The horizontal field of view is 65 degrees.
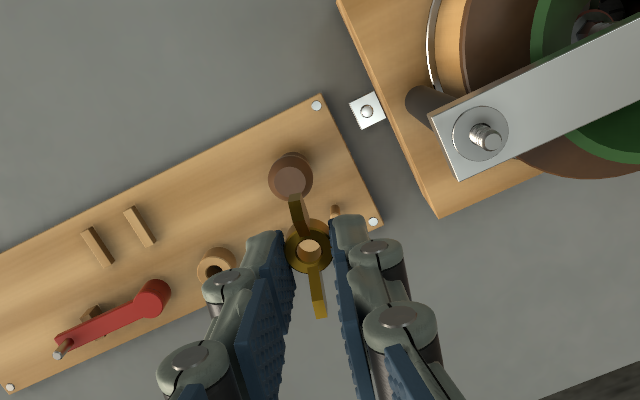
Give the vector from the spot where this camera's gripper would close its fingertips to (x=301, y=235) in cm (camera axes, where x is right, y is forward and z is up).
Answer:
(-0.3, 0.9, 1.3)

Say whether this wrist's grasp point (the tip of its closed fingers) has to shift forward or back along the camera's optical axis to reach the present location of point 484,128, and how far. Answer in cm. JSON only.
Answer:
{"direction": "forward", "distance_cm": 2.1}

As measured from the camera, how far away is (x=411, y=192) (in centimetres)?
40.4

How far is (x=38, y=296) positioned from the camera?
424 millimetres

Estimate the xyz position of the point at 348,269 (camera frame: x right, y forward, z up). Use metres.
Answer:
(0.009, 0.153, -0.021)

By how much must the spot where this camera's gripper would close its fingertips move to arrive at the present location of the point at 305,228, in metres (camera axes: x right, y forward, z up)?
(-0.002, 0.004, 0.016)

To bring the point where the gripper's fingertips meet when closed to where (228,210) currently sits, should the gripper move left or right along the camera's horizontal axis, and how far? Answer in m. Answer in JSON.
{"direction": "left", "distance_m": 0.070}

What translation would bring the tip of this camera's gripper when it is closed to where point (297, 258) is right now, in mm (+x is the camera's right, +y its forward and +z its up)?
(-5, 12, 5)

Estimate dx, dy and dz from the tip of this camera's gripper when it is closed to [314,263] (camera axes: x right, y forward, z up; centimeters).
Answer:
(0.1, 1.3, 0.3)

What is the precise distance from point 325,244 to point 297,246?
1.0 centimetres

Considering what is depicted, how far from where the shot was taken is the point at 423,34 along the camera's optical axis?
1.016 feet

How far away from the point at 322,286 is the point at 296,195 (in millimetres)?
36

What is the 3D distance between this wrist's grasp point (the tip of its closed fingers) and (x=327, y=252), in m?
0.015

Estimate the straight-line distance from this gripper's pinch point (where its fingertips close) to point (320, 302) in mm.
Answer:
13

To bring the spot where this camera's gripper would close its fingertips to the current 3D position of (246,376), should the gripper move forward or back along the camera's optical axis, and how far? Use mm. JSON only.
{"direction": "back", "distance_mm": 51}

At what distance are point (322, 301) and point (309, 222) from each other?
2.8 centimetres

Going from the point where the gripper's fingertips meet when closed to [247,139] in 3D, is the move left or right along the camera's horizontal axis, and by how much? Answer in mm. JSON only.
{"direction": "left", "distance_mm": 52}

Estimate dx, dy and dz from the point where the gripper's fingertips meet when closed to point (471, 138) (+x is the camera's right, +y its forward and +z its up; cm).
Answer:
(6.3, 3.0, 5.0)

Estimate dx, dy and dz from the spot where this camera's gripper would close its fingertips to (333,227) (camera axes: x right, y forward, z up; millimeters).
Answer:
(8, 6, 16)

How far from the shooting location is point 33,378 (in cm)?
44.8
